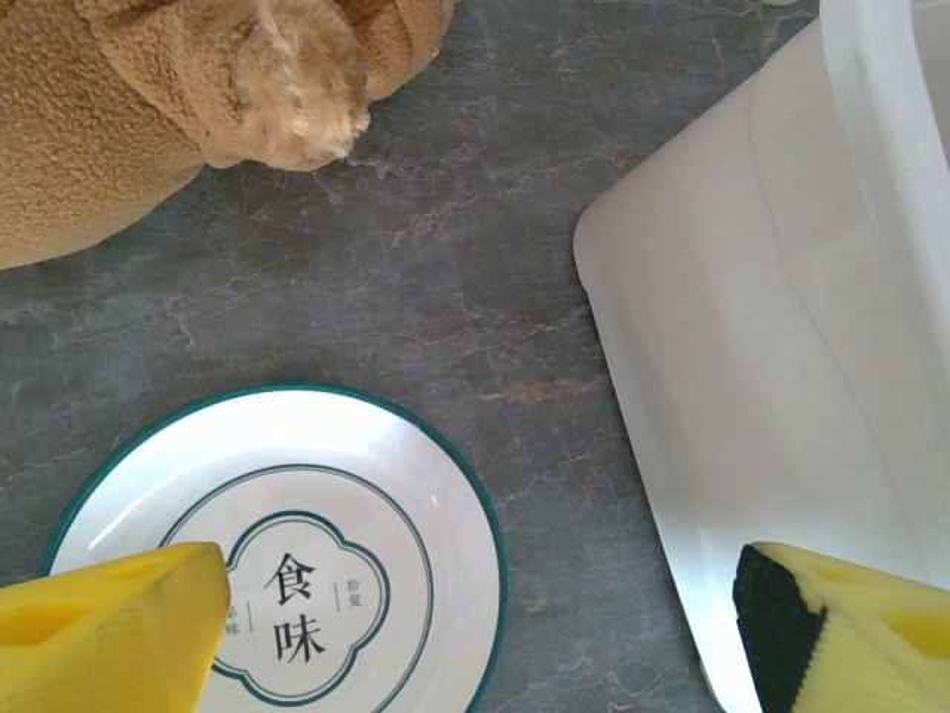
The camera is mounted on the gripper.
Does the bin near column 772, row 342 appear to the left or to the right of the green-rimmed plate near column 282, row 572 in the frame?

Right.

Across the image, toward the bin near column 772, row 342, which way does the plush toy near column 149, row 104 need to go? Left or right?

Right.

In the photo, compared with the green-rimmed plate near column 282, row 572, is the bin near column 772, row 342 down or up?

Up.

